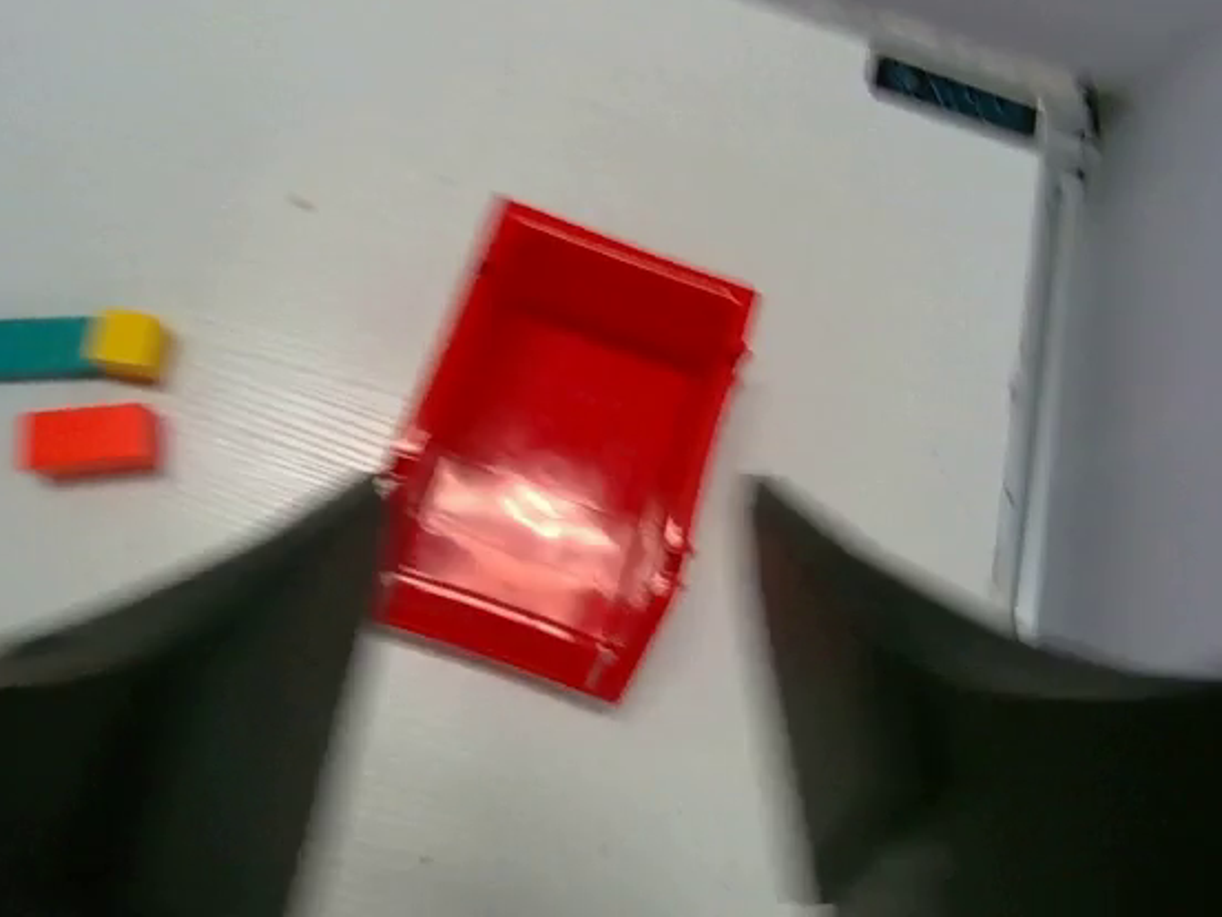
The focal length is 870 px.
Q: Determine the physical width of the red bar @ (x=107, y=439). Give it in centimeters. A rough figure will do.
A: Best guess: 3 centimeters.
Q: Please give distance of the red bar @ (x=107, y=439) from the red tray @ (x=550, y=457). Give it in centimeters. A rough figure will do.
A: My estimate is 19 centimeters.
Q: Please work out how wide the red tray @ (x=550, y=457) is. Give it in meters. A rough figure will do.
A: Somewhere near 0.11 meters.
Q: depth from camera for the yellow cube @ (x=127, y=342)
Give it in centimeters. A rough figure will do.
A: About 38 centimeters from the camera.
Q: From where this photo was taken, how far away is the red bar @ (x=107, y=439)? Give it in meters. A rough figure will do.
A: The red bar @ (x=107, y=439) sits about 0.37 meters away.
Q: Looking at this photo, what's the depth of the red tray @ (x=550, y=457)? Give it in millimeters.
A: Around 414 millimeters.
